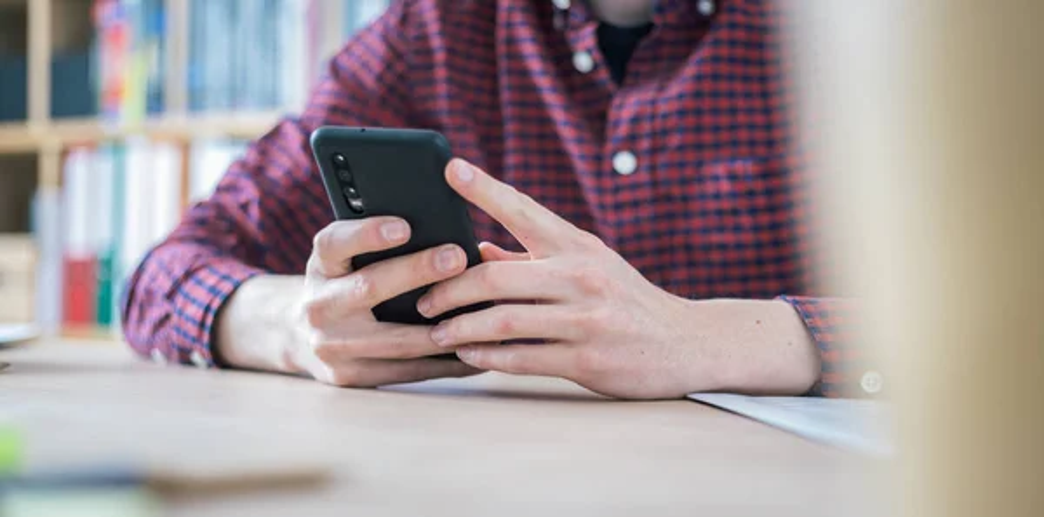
<question>how big is the book @ (79, 241) lengthwise
Reply in plain English.</question>
<answer>Around 12.4 inches long.</answer>
<question>Which is the more distant of the shirt cuff @ (202, 308) and the black smartphone @ (395, 194)? Reply in plain English.</question>
<answer>I'd go with the shirt cuff.</answer>
<question>Do you know how wide the black smartphone @ (395, 194) is? Reply in plain English.</question>
<answer>About 3.2 inches.</answer>
